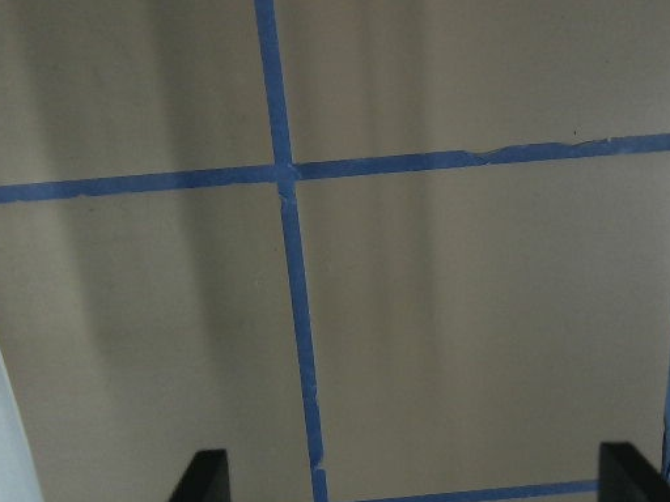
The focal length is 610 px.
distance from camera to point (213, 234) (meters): 0.36
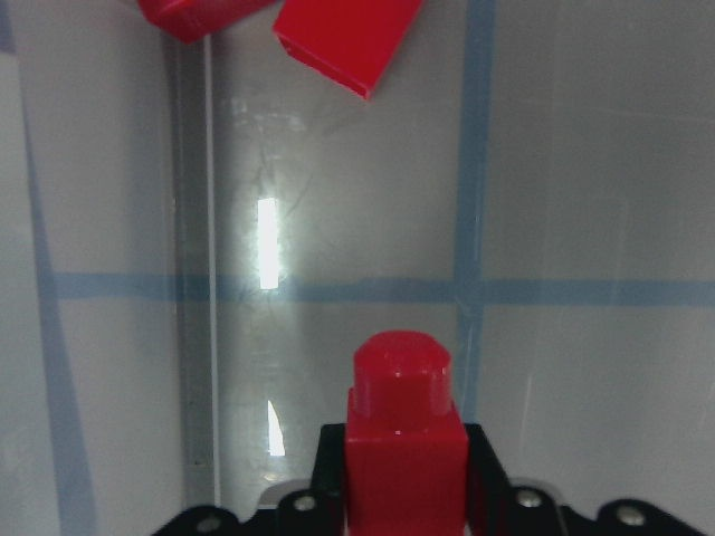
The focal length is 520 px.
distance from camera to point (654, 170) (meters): 0.18
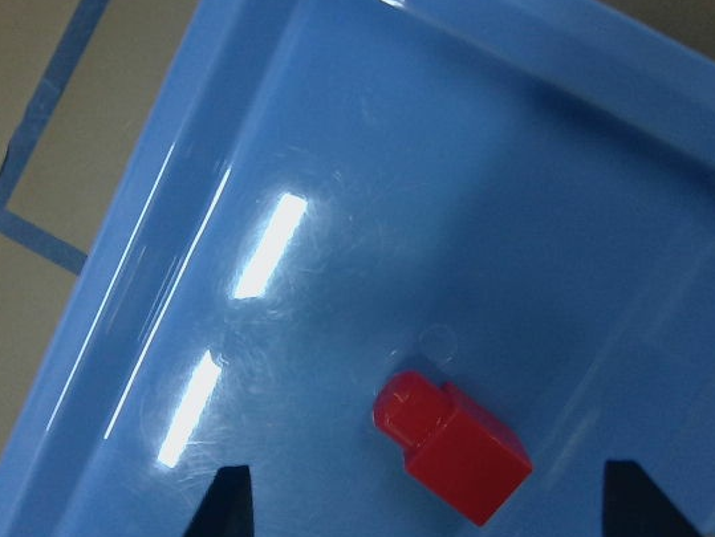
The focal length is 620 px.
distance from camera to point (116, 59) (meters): 0.24
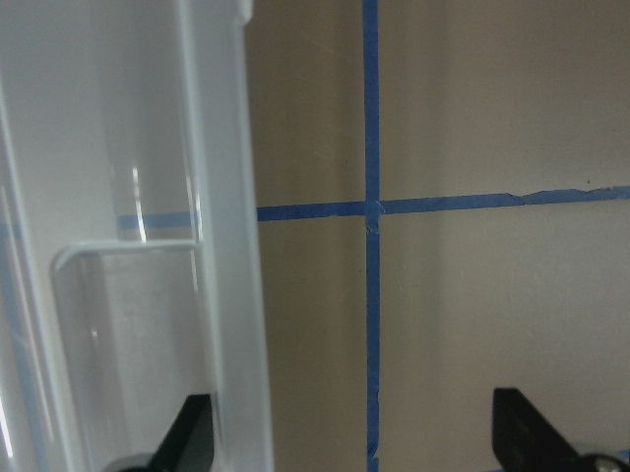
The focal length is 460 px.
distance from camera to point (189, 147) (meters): 0.29
